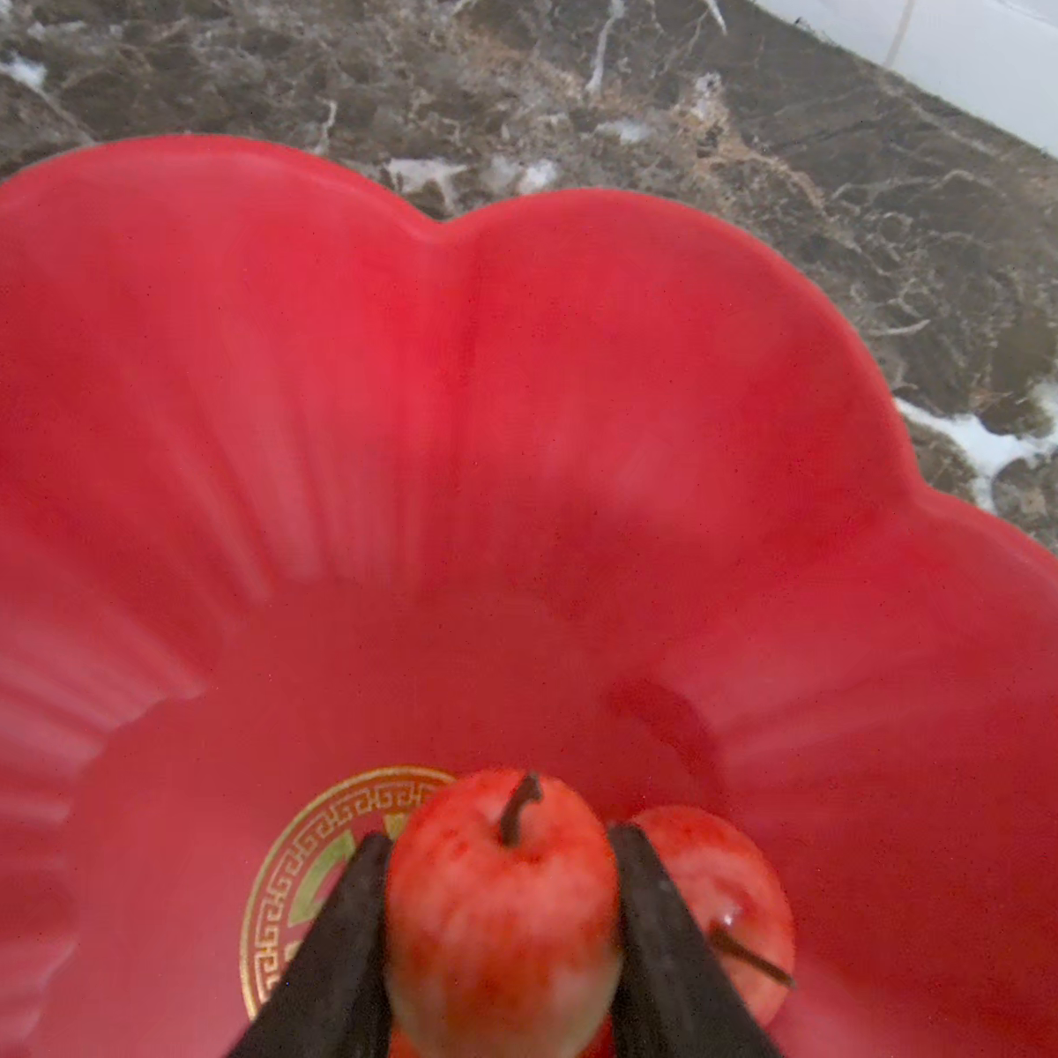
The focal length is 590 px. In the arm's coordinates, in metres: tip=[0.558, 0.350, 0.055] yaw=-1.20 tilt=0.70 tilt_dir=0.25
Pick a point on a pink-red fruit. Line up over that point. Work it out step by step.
Pink-red fruit: at (499, 917)
Spot straight below the gripper: (505, 864)
Offset right in the picture ≈ -0.003 m
Offset up in the picture ≈ 0.001 m
Picture right, in the arm's axes = (cos(yaw), sin(yaw)) = (cos(-1.20), sin(-1.20)) = (0.362, -0.932)
Picture up, in the arm's axes = (-sin(yaw), cos(yaw)) = (0.932, 0.362)
Move = offset right × picture right + offset up × picture up = -0.003 × (0.362, -0.932) + 0.001 × (0.932, 0.362) = (0.000, 0.003) m
Target = tip + move = (0.558, 0.350) + (0.000, 0.003) = (0.558, 0.353) m
Distance to move = √(0.000² + 0.003²) = 0.003 m
Lined up before the move (within 0.02 m)? 0.003 < 0.02, so yes
